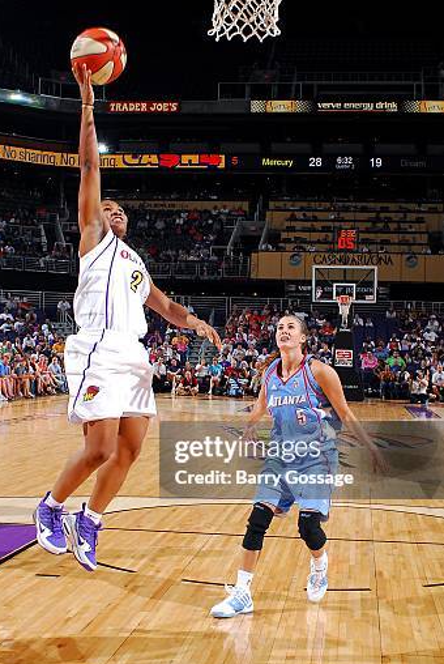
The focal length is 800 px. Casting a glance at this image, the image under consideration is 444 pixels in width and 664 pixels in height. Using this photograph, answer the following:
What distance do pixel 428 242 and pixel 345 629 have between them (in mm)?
26137

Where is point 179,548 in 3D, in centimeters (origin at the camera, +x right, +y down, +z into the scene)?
(-31, 160, 589)

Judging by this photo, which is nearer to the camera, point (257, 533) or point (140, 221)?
point (257, 533)

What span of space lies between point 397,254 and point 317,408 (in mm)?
23541

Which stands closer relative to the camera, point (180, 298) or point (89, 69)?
point (89, 69)

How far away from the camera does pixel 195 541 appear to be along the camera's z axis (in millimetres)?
6080

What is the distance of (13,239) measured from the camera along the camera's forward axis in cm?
2925

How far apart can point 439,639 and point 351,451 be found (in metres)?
7.55

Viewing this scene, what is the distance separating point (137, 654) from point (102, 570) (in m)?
1.53

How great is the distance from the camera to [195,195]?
33.8m

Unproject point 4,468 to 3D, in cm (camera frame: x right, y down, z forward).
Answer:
(-258, 162, 944)

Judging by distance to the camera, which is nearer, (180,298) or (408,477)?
(408,477)

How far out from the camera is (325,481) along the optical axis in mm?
4707

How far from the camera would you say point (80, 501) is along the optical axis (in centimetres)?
744

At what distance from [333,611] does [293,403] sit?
1.19m

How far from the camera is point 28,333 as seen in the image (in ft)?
75.0

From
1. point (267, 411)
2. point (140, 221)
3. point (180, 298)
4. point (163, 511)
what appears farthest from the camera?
point (140, 221)

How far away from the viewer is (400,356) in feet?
72.6

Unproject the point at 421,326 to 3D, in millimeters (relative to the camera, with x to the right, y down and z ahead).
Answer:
(6207, -184, 24801)

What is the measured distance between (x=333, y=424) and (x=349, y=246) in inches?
566

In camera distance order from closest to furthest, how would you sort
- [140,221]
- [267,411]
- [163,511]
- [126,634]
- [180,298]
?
[126,634], [267,411], [163,511], [180,298], [140,221]

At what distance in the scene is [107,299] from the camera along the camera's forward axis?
419 cm

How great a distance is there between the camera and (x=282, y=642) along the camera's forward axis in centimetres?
394
